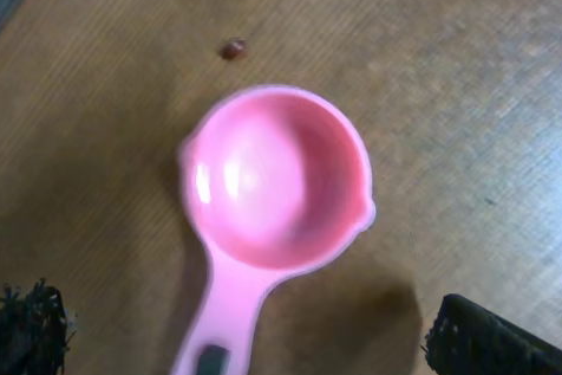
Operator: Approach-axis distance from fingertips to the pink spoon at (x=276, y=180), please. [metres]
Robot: 0.031 m
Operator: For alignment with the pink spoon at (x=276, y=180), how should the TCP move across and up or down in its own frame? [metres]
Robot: right: 0.007 m; up: 0.021 m
